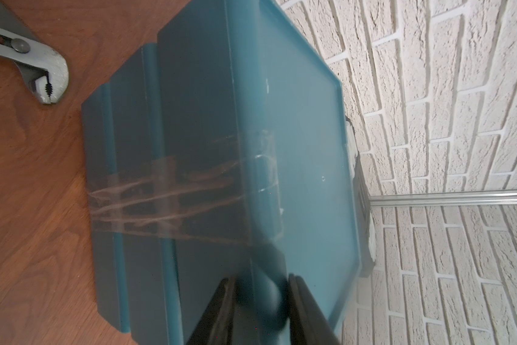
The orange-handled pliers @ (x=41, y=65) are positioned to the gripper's left.
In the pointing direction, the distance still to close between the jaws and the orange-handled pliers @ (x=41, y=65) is 14.5 cm.
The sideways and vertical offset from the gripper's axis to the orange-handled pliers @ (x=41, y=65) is 20.7 cm to the left and 7.9 cm up.
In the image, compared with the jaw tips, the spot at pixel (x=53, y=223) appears higher.
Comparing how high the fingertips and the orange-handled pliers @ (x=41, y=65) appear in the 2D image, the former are lower.
